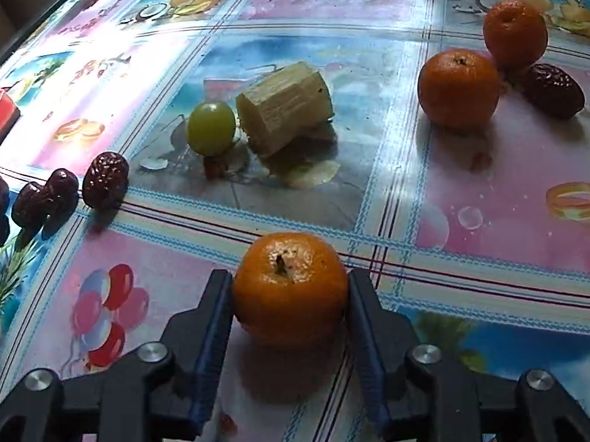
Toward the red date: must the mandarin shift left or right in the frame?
right
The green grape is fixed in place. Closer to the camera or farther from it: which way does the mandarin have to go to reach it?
farther
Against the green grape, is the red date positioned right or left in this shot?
right
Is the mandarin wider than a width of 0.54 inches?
yes
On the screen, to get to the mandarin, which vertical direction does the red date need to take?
down
